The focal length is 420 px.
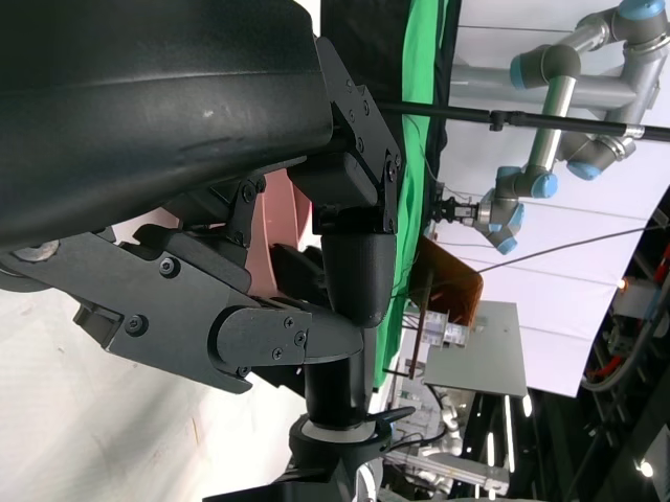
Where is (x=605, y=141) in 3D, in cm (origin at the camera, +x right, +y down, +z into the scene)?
(98.9, -40.9, 153.3)

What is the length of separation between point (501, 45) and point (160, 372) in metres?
1.888

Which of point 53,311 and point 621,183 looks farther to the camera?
point 621,183

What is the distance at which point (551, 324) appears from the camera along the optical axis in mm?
2239

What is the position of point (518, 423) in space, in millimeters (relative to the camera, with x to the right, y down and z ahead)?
(2422, 2344, 5601)

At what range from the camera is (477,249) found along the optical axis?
201.4 centimetres

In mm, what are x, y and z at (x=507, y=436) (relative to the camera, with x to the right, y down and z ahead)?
(2211, 2469, 5466)

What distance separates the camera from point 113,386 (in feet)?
0.897

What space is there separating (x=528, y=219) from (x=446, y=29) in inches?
44.80

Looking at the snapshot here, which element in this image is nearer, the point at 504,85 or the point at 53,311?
the point at 53,311

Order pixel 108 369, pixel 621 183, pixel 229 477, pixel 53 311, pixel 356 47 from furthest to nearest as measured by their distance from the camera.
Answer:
pixel 621 183, pixel 356 47, pixel 229 477, pixel 108 369, pixel 53 311

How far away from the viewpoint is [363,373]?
0.918ft

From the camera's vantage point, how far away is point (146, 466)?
319 millimetres

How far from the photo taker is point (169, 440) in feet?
1.137

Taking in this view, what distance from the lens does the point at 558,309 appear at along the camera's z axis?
218.6 cm

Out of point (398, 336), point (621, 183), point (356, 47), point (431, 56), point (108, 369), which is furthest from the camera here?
point (621, 183)

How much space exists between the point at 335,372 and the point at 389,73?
715mm

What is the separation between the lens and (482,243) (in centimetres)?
199.2

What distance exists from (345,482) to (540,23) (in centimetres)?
193.2

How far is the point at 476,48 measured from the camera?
1760 mm

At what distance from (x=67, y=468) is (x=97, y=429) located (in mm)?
25

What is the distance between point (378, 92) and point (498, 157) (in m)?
1.159

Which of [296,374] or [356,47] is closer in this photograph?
[296,374]
